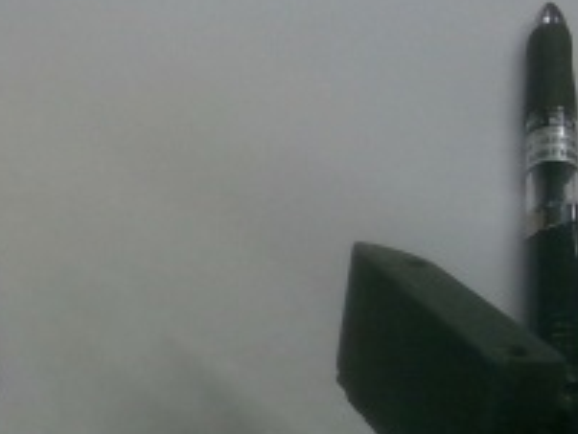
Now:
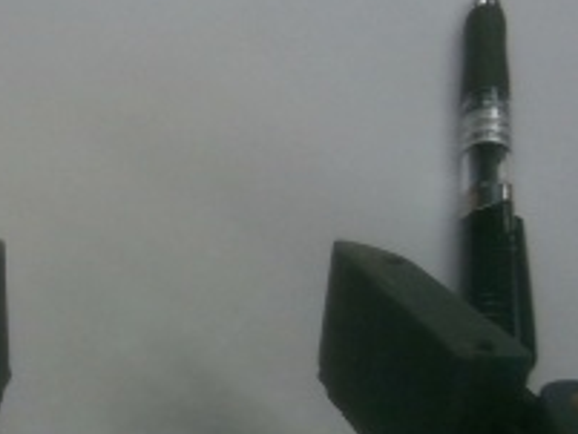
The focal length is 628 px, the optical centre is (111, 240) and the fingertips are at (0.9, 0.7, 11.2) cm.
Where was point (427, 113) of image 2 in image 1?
[487, 131]
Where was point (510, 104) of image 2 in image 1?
out of view
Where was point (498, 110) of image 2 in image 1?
[566, 129]
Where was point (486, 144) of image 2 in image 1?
[553, 163]
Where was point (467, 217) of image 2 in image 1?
[532, 236]
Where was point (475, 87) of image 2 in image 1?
[540, 106]
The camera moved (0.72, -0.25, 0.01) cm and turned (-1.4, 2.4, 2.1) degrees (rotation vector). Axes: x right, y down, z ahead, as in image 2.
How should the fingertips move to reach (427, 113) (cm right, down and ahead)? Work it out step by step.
Match in image 1: (487, 131)
Lens distortion: small, but the parallax is too slight for a reliable depth
Depth by eye ≈ 17.8 cm
Right of the camera = (x - centre x) × depth / focal length = (427 - 111) × 17.8 / 628 = 9.0 cm
Down from the camera = (y - centre y) × depth / focal length = (113 - 240) × 17.8 / 628 = -3.6 cm
From the fingertips = (right, down, depth) - fingertips = (9.0, -3.6, 17.8) - (0.9, 0.7, 11.2) = (8.1, -4.3, 6.6) cm
Between the fingers? no
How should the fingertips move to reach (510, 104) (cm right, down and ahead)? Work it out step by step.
Match in image 1: out of view, so can't triangulate
Depth by eye ≈ 16.9 cm
Right of the camera ≈ 10.9 cm
Down from the camera ≈ -3.7 cm
From the fingertips = (right, down, depth) - fingertips = (10.9, -3.7, 16.9) - (0.9, 0.7, 11.2) = (10.0, -4.4, 5.7) cm
Between the fingers? no
